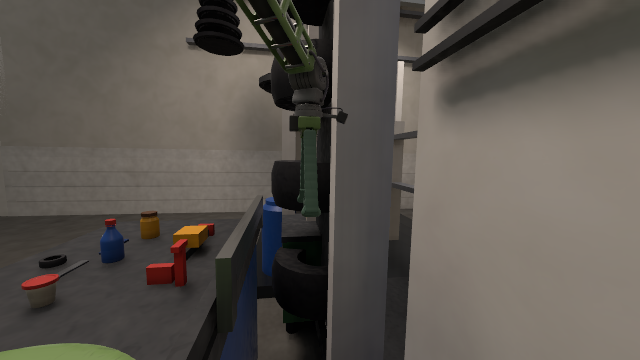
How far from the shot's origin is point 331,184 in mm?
978

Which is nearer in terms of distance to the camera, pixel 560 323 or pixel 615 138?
pixel 615 138

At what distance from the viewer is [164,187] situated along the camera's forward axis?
512.8cm

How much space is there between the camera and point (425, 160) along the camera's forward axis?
0.634 m

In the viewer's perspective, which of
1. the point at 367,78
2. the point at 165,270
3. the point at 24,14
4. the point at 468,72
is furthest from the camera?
the point at 24,14

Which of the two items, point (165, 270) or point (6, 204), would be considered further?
point (6, 204)

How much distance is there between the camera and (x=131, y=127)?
492.8 centimetres

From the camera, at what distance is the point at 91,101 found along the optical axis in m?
4.771

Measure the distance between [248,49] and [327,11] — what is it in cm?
435.4

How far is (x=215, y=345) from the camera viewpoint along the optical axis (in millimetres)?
472

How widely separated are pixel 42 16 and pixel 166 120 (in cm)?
279.5

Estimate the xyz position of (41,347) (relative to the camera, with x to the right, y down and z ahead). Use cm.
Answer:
(-28.9, 17.4, 24.6)

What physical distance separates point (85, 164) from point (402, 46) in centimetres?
738.3

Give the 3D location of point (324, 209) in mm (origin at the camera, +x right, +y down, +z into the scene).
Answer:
(23, 153, 1230)

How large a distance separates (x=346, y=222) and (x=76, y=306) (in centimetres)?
78.9

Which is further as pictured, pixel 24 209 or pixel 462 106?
pixel 24 209

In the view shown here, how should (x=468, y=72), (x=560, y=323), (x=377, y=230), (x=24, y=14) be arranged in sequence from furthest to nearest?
(x=24, y=14)
(x=377, y=230)
(x=468, y=72)
(x=560, y=323)

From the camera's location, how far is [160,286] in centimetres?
65.4

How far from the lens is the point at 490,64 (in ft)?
1.426

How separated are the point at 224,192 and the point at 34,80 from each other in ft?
13.499

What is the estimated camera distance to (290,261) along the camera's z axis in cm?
144.8

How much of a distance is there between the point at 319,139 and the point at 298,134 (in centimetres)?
51.9

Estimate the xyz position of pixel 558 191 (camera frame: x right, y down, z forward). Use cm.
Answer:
(33.0, 1.6, 32.7)
